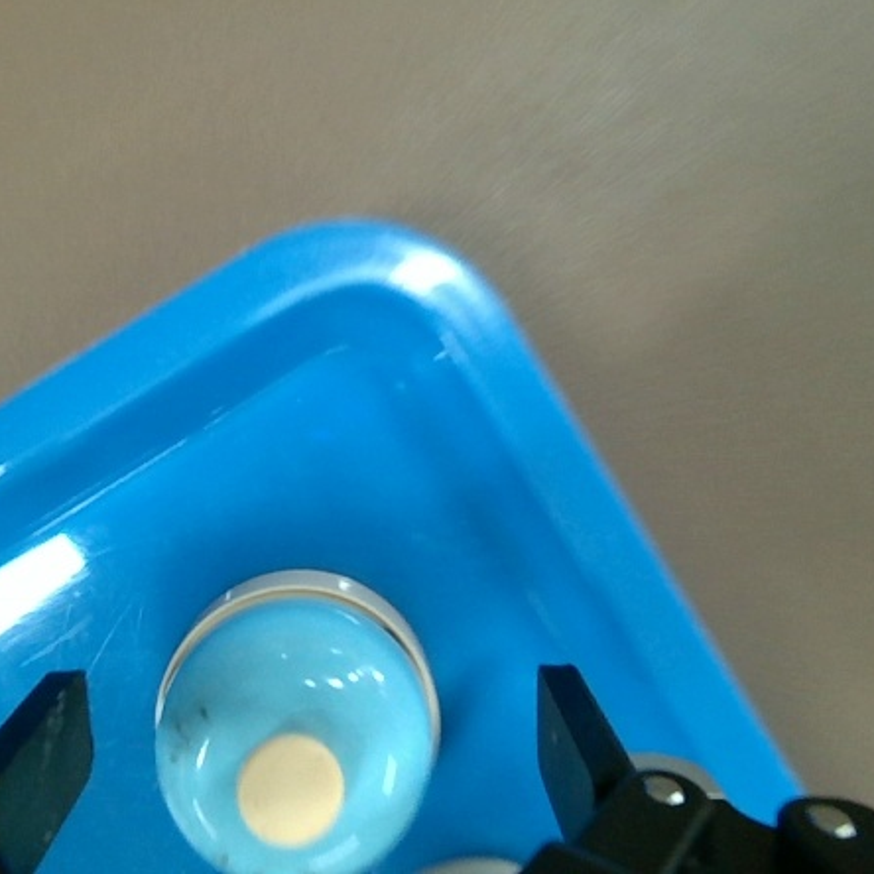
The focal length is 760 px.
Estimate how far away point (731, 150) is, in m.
0.189
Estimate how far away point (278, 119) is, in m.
0.188
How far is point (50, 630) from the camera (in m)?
0.182
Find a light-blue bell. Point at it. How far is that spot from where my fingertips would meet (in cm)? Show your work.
Where the fingertips would meet: at (314, 682), depth ≈ 16.4 cm
Light-blue bell: at (298, 727), depth ≈ 14.9 cm
Forward = object depth - fingertip depth = 14.9 - 16.4 = -1.5 cm
Right of the fingertips ≈ -0.2 cm
Down from the fingertips ≈ 0.4 cm
Distance = sqrt(forward^2 + right^2 + down^2) = sqrt((-1.5)^2 + (-0.2)^2 + 0.4^2) = 1.6 cm
